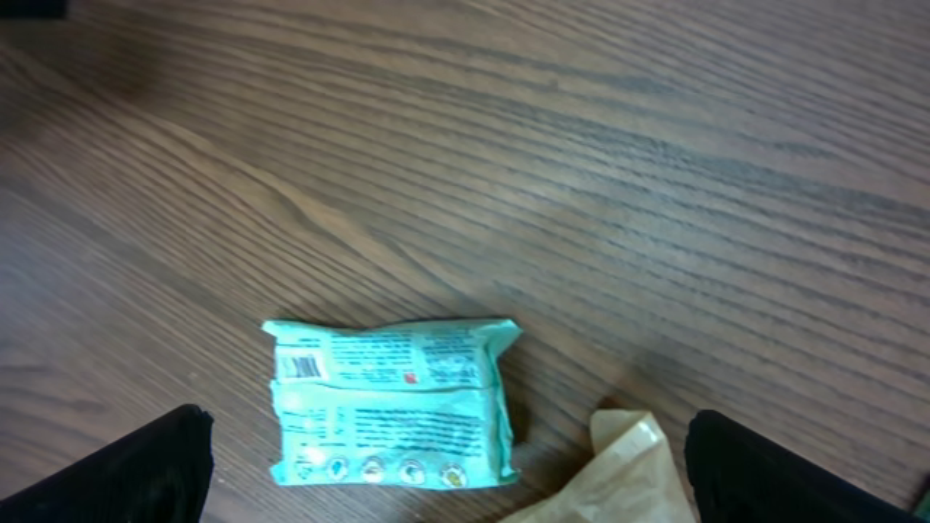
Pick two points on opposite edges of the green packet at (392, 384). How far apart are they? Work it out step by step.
Physical span ~ 7.0 cm
Edge pixels: (392, 326), (392, 484)
Apparent span = 484 - 326 = 158 px
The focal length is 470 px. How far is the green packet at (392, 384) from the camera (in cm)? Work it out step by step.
Depth = focal length * physical span / apparent span = 470 * 7.0 / 158 = 20.8 cm
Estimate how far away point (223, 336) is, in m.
0.255
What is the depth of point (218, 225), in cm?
25.6
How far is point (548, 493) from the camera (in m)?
0.220
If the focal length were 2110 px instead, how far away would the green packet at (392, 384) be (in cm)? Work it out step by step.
Depth = focal length * physical span / apparent span = 2110 * 7.0 / 158 = 93.5 cm
